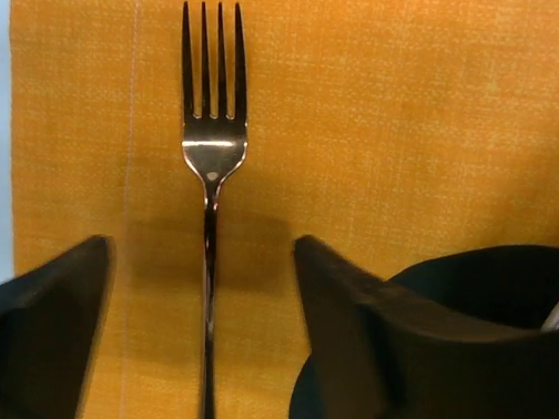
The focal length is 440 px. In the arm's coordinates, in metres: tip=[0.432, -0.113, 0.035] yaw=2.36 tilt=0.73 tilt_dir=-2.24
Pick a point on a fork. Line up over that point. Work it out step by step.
Fork: pixel (215, 143)
Going straight down, the gripper lands at: (204, 233)
Error right in the image ≈ 0.004 m
Error up in the image ≈ 0.033 m
Image right, in the arm's axes = (cos(yaw), sin(yaw)) = (cos(2.36), sin(2.36)) = (-0.710, 0.704)
Image up, in the arm's axes = (-sin(yaw), cos(yaw)) = (-0.704, -0.710)
Move = error right × image right + error up × image up = 0.004 × (-0.710, 0.704) + 0.033 × (-0.704, -0.710) = (-0.026, -0.021) m
New position = tip + move = (0.432, -0.113) + (-0.026, -0.021) = (0.406, -0.134) m
Distance to move = √((-0.026)² + (-0.021)²) = 0.033 m
Lined up already (within 0.02 m)? 0.033 ≥ 0.02, so no
